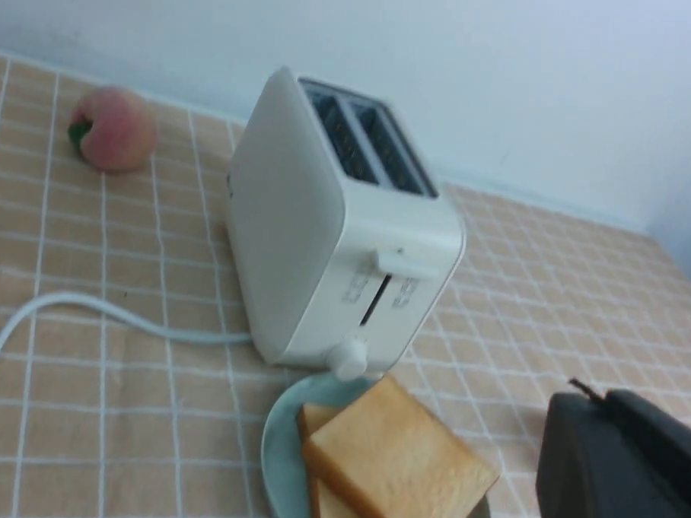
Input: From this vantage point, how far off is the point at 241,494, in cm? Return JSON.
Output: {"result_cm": 45.1}
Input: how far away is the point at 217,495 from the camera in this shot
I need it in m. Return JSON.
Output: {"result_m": 0.443}
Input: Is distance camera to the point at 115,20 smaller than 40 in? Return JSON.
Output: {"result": true}
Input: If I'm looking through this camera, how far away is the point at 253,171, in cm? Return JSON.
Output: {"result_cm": 57.4}
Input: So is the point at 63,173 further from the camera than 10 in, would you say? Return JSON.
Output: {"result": true}
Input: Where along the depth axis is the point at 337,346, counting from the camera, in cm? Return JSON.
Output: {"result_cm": 53.0}
